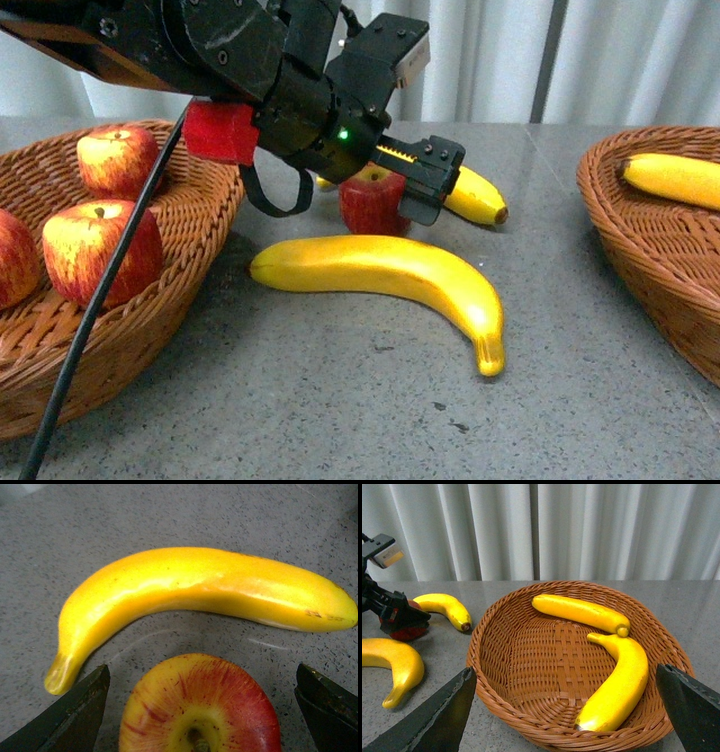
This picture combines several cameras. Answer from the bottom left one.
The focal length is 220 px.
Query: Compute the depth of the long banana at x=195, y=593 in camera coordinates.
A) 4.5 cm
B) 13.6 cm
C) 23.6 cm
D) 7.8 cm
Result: B) 13.6 cm
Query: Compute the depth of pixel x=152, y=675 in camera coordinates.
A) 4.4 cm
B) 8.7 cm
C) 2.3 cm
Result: B) 8.7 cm
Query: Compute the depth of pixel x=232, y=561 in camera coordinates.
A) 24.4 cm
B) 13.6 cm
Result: B) 13.6 cm
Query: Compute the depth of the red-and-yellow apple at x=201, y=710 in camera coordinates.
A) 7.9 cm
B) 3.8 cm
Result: A) 7.9 cm
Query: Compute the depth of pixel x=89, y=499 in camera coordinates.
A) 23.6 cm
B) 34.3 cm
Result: A) 23.6 cm
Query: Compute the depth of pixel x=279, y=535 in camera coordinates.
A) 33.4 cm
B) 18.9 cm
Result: B) 18.9 cm
